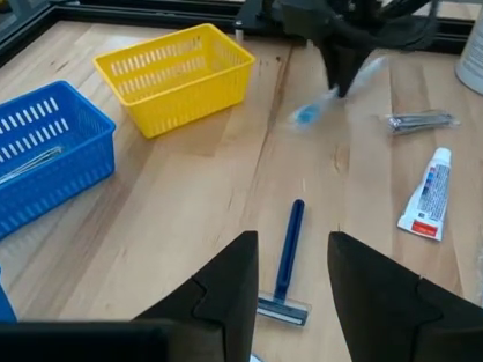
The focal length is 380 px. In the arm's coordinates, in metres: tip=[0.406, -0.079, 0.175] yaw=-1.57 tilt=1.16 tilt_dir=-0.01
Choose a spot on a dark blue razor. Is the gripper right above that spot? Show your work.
Dark blue razor: pixel (287, 258)
Spot straight below the gripper: below the image
Gap right in the image ≈ 0.014 m
Gap up in the image ≈ 0.112 m
Image right, in the arm's axes = (cos(yaw), sin(yaw)) = (cos(-1.57), sin(-1.57)) = (0.001, -1.000)
Image up, in the arm's axes = (-sin(yaw), cos(yaw)) = (1.000, 0.001)
Move = gap right × image right + gap up × image up = 0.014 × (0.001, -1.000) + 0.112 × (1.000, 0.001) = (0.112, -0.014) m
Goal = tip + move = (0.406, -0.079) + (0.112, -0.014) = (0.518, -0.093) m
Distance to move = √(0.112² + (-0.014)²) = 0.113 m
Lined up (within 0.02 m)? 0.113 ≥ 0.02, so no
